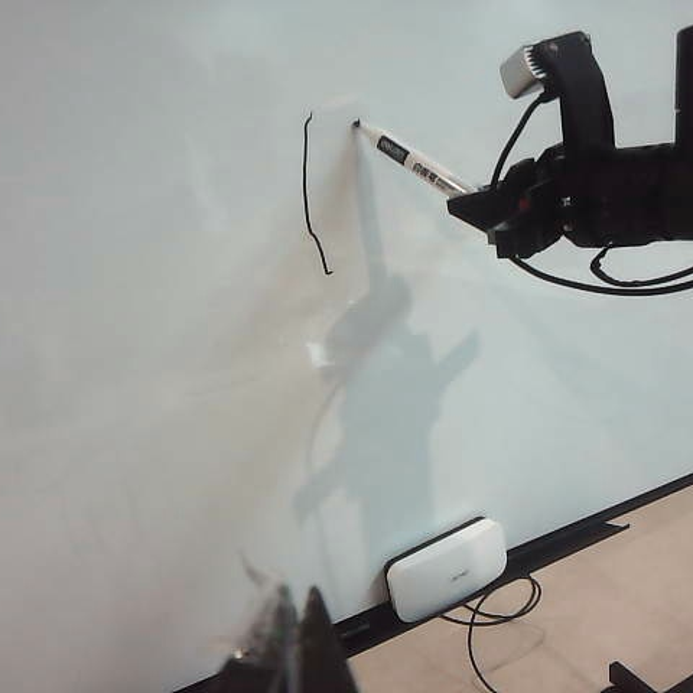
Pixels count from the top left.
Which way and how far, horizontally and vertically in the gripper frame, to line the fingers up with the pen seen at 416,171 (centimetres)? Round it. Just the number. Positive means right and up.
[+5, -4]
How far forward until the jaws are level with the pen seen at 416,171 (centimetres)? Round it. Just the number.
44
